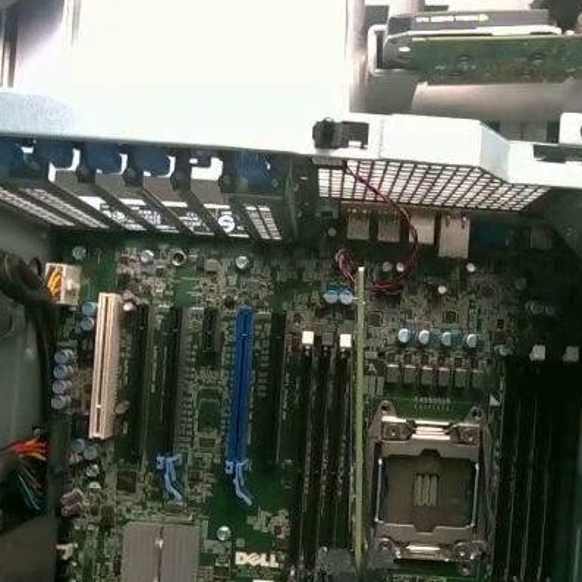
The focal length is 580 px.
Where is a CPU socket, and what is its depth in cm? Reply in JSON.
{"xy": [428, 462], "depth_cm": 34.9}
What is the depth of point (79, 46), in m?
0.368
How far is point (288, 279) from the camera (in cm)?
35.3
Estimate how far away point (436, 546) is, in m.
0.347
